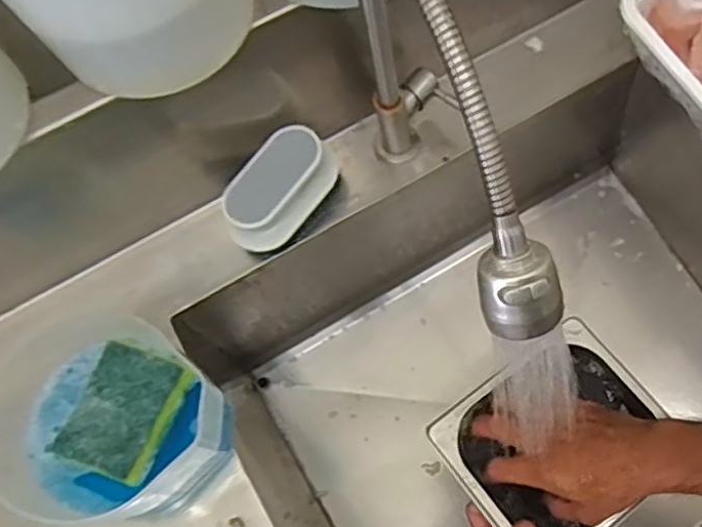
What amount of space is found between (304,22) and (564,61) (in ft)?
0.802

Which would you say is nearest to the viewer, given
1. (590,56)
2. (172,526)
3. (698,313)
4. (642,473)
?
(642,473)

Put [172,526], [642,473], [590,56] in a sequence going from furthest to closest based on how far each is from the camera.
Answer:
1. [590,56]
2. [172,526]
3. [642,473]

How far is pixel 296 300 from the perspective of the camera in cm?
69.8

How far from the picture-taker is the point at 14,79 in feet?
1.628

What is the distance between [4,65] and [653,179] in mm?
603

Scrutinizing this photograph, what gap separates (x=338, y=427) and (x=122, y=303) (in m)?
0.259

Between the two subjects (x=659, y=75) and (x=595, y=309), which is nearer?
(x=659, y=75)

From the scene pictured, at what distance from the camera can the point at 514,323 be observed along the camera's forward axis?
1.272 feet

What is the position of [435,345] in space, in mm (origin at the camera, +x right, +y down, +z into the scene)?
(98, 95, 750)

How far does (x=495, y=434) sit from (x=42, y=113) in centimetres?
40.1

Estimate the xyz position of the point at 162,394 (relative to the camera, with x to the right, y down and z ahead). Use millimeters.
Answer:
(-141, 104, 539)

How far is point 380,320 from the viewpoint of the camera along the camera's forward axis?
2.552ft

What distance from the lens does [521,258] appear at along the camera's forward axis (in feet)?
1.238

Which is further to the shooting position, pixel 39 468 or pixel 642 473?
pixel 39 468

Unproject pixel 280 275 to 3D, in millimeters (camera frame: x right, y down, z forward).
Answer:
(-62, 14, 646)

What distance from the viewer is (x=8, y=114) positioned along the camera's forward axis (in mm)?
482

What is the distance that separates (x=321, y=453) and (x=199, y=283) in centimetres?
23.7

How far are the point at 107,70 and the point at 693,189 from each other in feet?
1.747

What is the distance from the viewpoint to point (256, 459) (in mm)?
620

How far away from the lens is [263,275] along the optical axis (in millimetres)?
629

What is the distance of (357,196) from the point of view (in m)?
0.631
